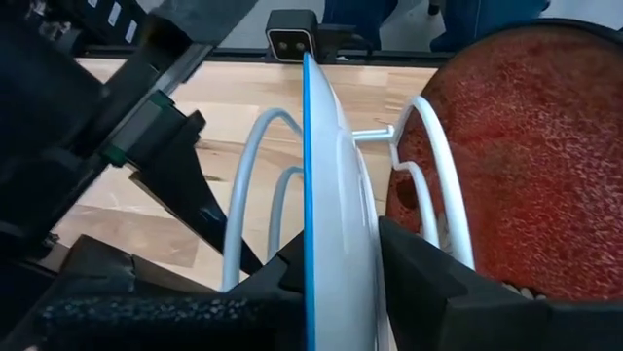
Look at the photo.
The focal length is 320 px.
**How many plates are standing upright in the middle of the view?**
There is one plate standing upright.

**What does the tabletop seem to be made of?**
The tabletop seems to be made of light-coloured wood.

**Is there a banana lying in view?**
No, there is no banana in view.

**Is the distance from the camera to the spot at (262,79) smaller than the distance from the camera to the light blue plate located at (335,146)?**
nope

